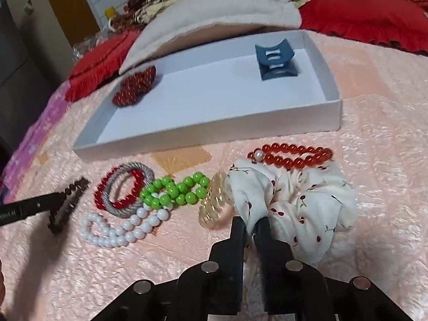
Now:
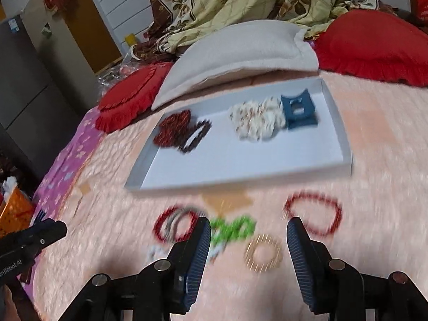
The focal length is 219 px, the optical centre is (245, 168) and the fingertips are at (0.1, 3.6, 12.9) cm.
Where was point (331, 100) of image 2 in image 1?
[314, 49]
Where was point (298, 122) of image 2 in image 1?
[274, 72]
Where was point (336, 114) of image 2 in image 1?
[319, 62]
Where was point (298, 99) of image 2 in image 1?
[276, 51]
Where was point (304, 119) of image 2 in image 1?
[281, 67]
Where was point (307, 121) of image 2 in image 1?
[285, 70]
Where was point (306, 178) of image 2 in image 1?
[280, 129]
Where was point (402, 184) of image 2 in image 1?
[405, 140]
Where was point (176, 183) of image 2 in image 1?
[124, 136]
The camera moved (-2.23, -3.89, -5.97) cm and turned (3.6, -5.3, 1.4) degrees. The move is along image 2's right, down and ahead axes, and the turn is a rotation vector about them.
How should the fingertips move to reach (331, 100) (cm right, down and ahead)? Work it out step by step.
Match in image 1: (314, 49)
Lens distortion: too large to triangulate
Depth by eye ≈ 31.2 cm
Right of the camera ≈ 13.5 cm
Down from the camera ≈ -10.7 cm
From the fingertips = (right, down, depth) − fingertips = (13.5, -10.7, 31.2) − (0.1, 3.6, 12.9) = (13.4, -14.3, 18.3) cm
Between the fingers? no
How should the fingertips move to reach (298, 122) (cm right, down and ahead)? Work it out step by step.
Match in image 1: (274, 72)
Lens distortion: too large to triangulate
Depth by eye ≈ 31.8 cm
Right of the camera ≈ 8.0 cm
Down from the camera ≈ -6.9 cm
From the fingertips = (right, down, depth) − fingertips = (8.0, -6.9, 31.8) − (0.1, 3.6, 12.9) = (7.9, -10.5, 18.9) cm
Between the fingers? no
